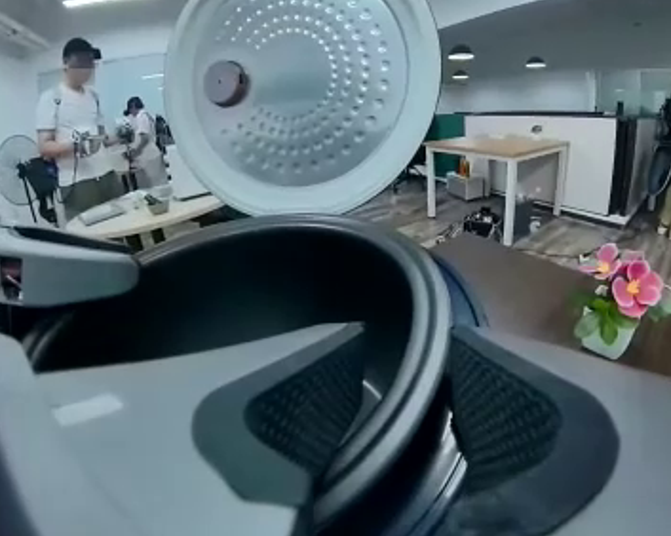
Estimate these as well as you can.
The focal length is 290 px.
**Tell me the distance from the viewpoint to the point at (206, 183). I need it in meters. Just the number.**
0.270

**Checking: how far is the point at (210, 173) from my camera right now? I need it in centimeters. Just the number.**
26.9

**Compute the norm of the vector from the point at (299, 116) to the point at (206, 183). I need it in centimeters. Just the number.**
11.1

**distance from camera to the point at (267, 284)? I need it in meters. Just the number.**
0.190

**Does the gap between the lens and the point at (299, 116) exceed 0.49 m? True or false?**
False.

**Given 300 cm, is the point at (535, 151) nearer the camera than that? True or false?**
True.

